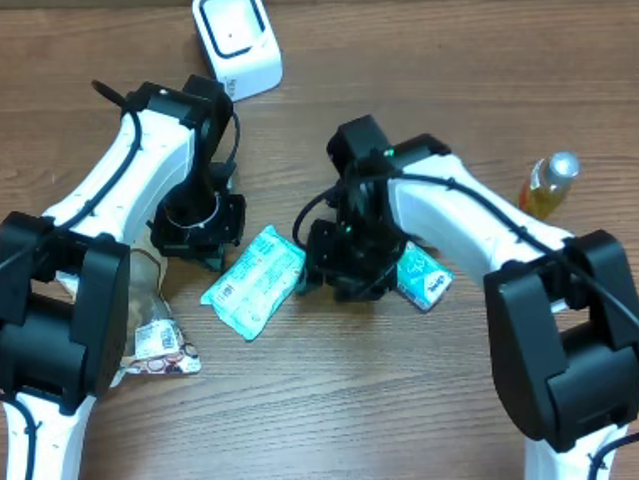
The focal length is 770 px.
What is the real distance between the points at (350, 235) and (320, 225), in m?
0.056
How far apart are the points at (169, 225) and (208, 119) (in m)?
0.182
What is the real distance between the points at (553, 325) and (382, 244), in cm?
28.9
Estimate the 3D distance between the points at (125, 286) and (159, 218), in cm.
31.6
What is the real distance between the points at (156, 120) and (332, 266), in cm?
26.4
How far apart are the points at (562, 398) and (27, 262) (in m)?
0.374
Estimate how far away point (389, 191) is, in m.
0.676
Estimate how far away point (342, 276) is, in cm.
82.5
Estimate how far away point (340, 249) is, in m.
0.824
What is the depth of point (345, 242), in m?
0.814
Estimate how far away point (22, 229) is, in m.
0.539
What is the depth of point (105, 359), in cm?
56.1
